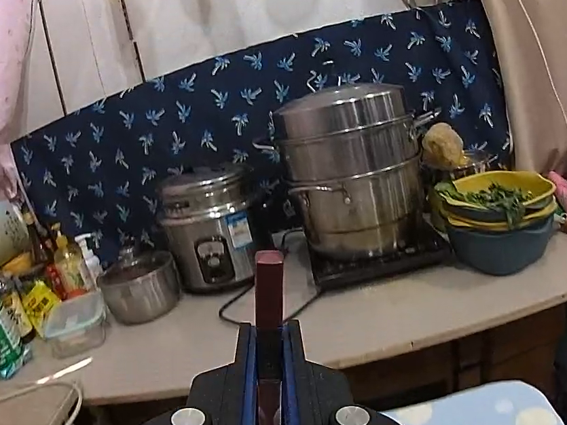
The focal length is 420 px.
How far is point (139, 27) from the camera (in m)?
1.109
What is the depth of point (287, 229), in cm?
119.5
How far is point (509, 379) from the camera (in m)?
0.763
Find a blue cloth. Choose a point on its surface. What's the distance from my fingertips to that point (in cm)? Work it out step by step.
Where the fingertips would meet: at (274, 348), depth: about 12.9 cm
Blue cloth: at (92, 167), depth: about 114.0 cm
Forward = object depth - fingertip depth = 114.0 - 12.9 = 101.1 cm
Right of the fingertips: about -52.2 cm
Down from the fingertips: about -22.7 cm
Total distance = sqrt(forward^2 + right^2 + down^2) = sqrt(101.1^2 + (-52.2)^2 + (-22.7)^2) = 116.0 cm
